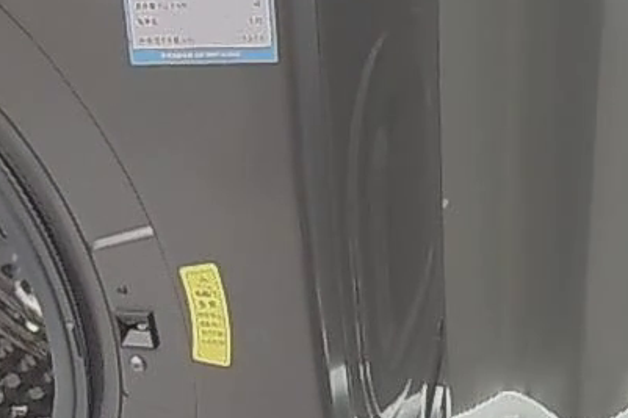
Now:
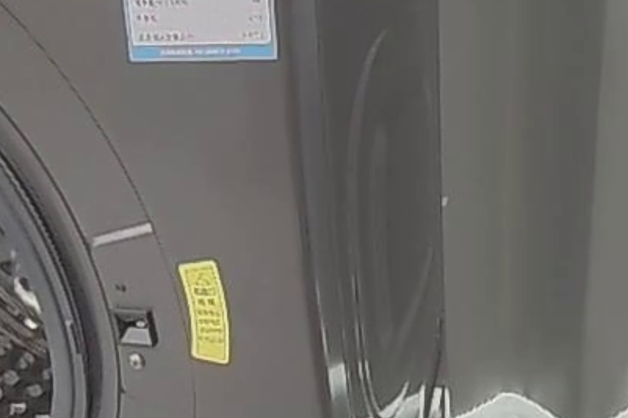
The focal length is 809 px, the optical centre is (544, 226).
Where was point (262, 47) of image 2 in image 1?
[262, 50]
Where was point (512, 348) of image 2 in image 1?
[514, 349]
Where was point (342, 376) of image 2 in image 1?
[343, 378]
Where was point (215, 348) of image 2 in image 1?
[216, 350]
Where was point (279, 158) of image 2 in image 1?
[280, 161]
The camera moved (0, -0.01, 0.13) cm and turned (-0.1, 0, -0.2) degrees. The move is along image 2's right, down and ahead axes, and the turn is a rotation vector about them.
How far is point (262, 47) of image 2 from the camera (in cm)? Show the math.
Same point in image 1: (262, 50)
Lens distortion: too large to triangulate
Depth by eye ≈ 32.0 cm
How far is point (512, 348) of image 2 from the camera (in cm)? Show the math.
Same point in image 1: (514, 349)
Lens distortion: small
With the camera's turn undone = (514, 349) rotated by (0.1, 0, 0.2) degrees = (514, 347)
Disparity in x = 514 - 512 = 2 px, too small to triangulate
Depth by eye ≈ 106.6 cm
